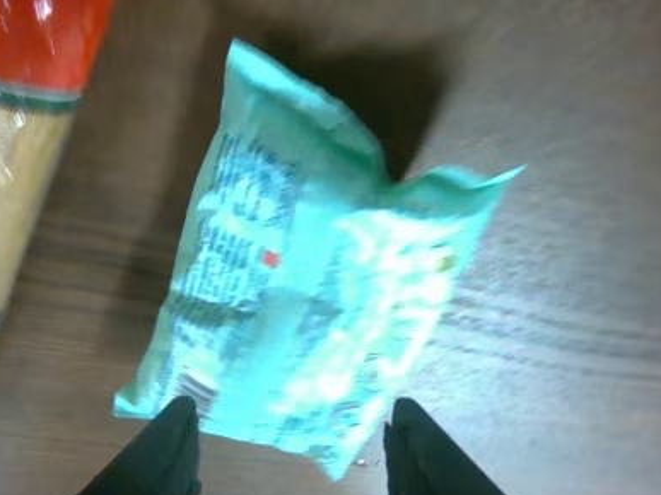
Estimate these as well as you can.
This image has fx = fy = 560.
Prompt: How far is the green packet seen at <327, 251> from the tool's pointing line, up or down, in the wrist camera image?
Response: up by 0.9 centimeters

